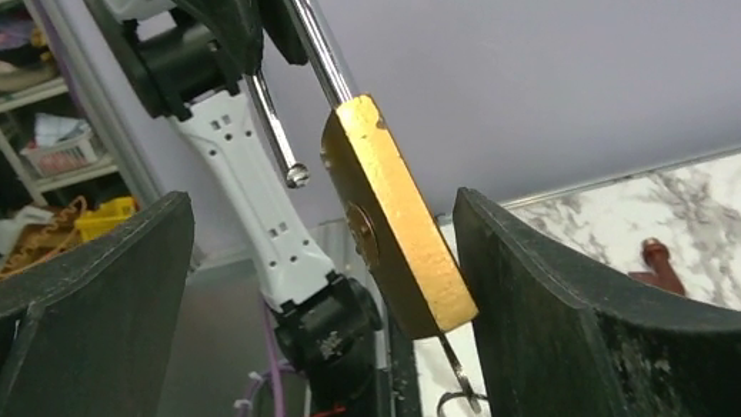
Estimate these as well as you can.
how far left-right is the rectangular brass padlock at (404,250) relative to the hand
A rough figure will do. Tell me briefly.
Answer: Estimate: 16 mm right.
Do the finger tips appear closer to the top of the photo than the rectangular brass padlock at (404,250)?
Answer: Yes.
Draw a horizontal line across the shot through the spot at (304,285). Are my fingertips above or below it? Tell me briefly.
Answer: The fingertips appear above the spot at (304,285) in the shot.
